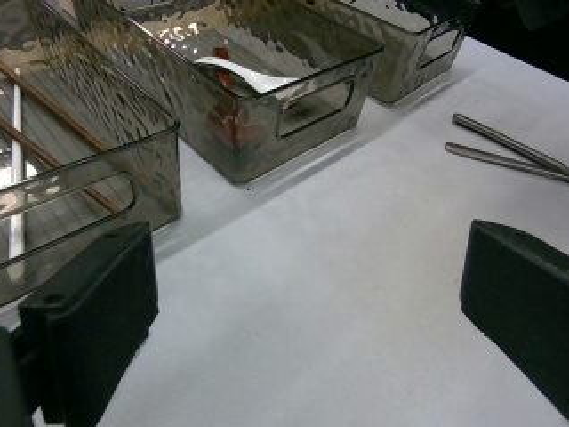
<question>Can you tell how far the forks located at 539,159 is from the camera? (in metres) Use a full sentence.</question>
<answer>From the look of it, the forks located at 539,159 are 0.362 m from the camera.</answer>
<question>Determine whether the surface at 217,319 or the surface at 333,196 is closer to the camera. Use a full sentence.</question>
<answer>In the depth comparison of the surface at 217,319 and the surface at 333,196, the closer one is the surface at 217,319.</answer>
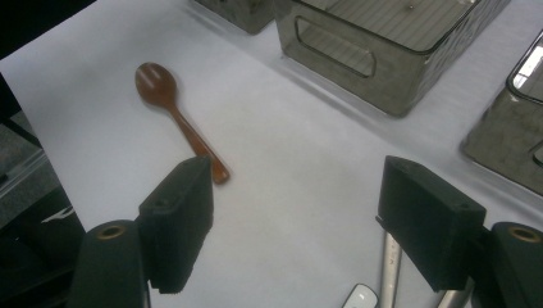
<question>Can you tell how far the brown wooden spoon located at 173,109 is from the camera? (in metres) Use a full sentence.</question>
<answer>From the look of it, the brown wooden spoon located at 173,109 is 0.288 m from the camera.</answer>
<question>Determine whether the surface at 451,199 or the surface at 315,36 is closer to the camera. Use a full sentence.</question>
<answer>In the depth comparison of the surface at 451,199 and the surface at 315,36, the closer one is the surface at 451,199.</answer>
